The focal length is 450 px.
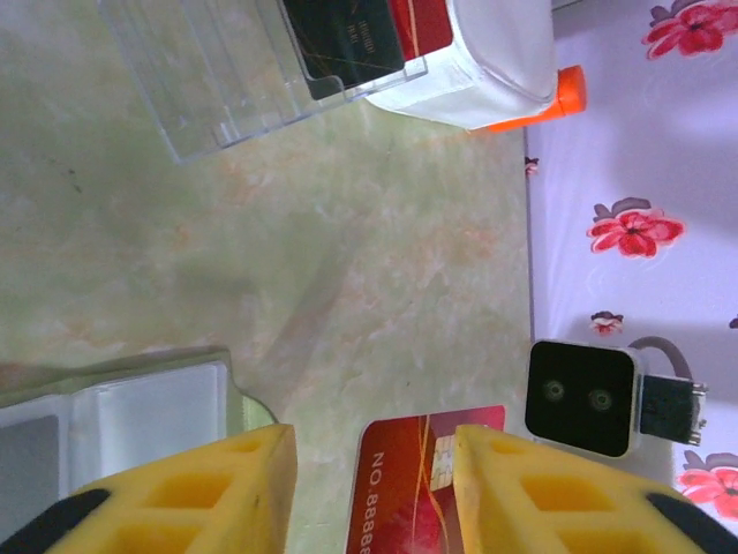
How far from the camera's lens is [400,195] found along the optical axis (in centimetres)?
39.9

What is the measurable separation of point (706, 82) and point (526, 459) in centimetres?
72.5

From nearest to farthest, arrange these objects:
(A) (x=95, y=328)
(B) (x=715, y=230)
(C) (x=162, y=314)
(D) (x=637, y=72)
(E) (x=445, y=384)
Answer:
(A) (x=95, y=328)
(C) (x=162, y=314)
(E) (x=445, y=384)
(B) (x=715, y=230)
(D) (x=637, y=72)

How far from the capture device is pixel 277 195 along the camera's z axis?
28.5 cm

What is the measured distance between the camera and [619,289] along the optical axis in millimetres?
652

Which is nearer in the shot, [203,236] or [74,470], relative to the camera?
[74,470]

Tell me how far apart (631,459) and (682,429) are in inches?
0.85

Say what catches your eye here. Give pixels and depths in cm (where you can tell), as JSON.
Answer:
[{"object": "white box", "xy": [502, 58], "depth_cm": 36.0}, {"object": "card holder", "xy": [236, 98], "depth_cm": 26.2}, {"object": "flowered wall", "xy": [646, 173], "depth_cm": 63.3}, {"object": "orange bottle", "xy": [571, 91], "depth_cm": 49.9}, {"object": "red credit card", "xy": [421, 485]}]

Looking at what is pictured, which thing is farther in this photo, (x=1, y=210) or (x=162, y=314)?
(x=162, y=314)

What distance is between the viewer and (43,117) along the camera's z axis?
184 millimetres

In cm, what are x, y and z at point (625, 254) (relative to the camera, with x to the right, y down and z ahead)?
(36.9, -3.2, 64.8)

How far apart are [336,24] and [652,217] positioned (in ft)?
1.90

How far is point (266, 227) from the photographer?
0.910ft

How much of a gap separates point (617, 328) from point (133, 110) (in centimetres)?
66.3

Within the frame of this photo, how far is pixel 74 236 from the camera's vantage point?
7.56 inches

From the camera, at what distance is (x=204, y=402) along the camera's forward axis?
0.23 m

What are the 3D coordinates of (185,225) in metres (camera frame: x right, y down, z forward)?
(-0.095, -0.026, 0.234)

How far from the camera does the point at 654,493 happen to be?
0.206 ft
